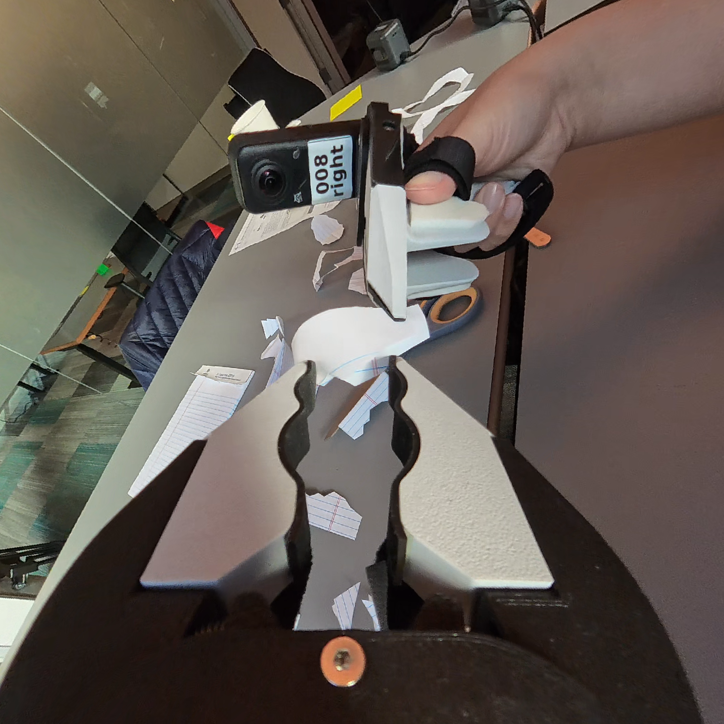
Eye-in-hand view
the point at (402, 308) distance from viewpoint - 159 millimeters.
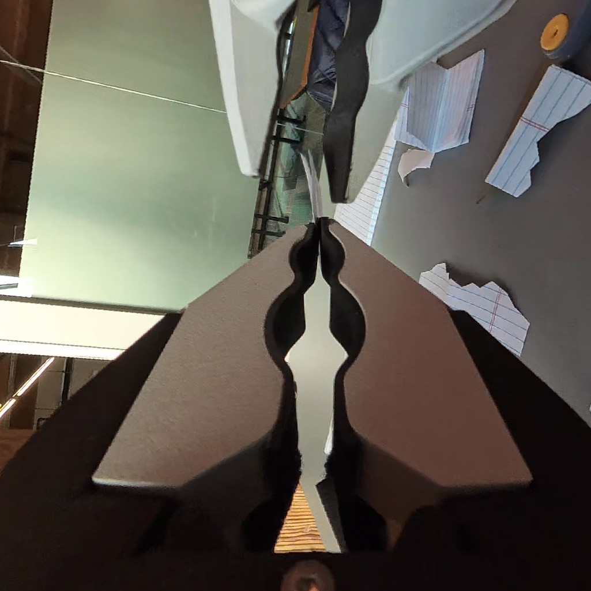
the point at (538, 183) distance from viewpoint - 238 millimeters.
